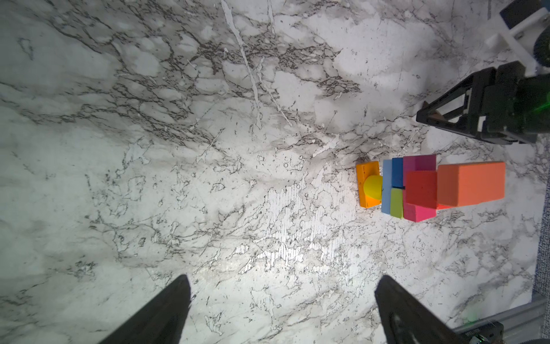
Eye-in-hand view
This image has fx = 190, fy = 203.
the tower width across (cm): 6.0
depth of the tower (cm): 17.5
